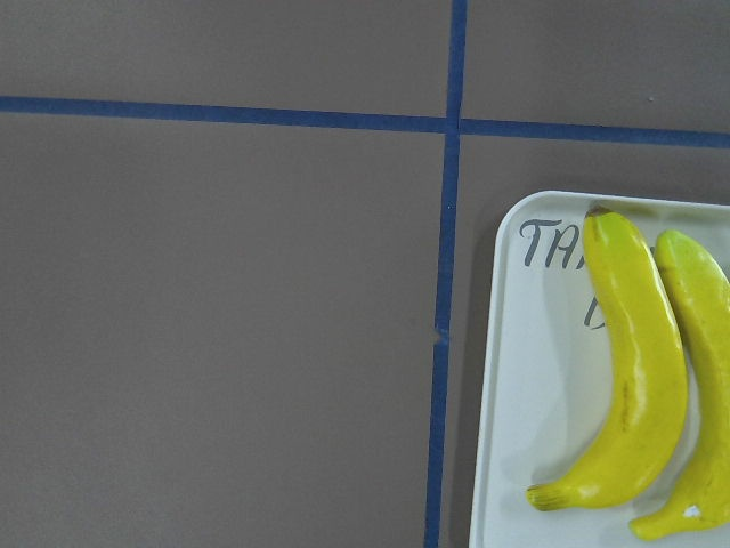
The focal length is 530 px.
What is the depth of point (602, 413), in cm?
35.2
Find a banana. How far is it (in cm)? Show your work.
Location: (632, 448)
Endpoints: (594, 507), (649, 250)
Size in the image = √((649 - 594)² + (507 - 250)²) = 263 px
Physical size ≈ 16.2 cm
Depth = focal length · physical size / size in the image = 530 · 16.2 / 263 = 32.6 cm
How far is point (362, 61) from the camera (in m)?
0.34
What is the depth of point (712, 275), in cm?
32.0
